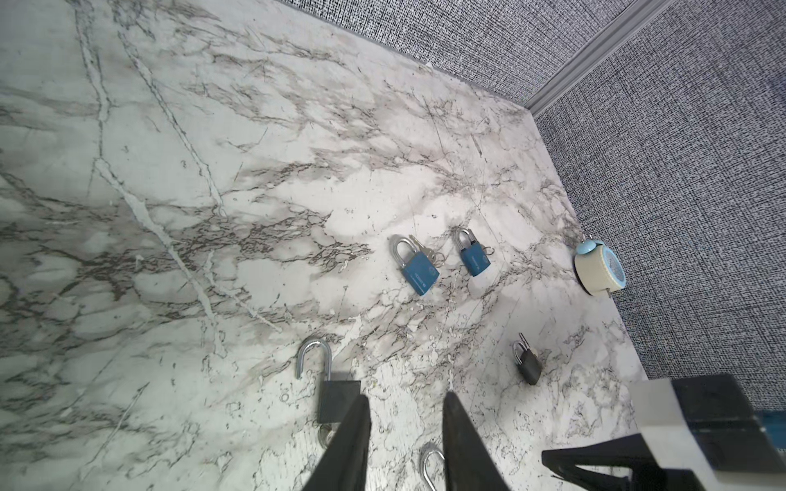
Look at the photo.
**Question:** Relative to the gripper, is the small black padlock seen at (x=528, y=363) on the left? (yes/no)
**Answer:** no

**Question:** Tell me which is closer to the gripper: the small grey padlock seen at (x=339, y=393) or the blue padlock seen at (x=418, y=270).
**Answer:** the small grey padlock

**Question:** How far must the end effector move forward until its tips are level with the small black padlock seen at (x=528, y=363)?
**Answer:** 19.0 centimeters

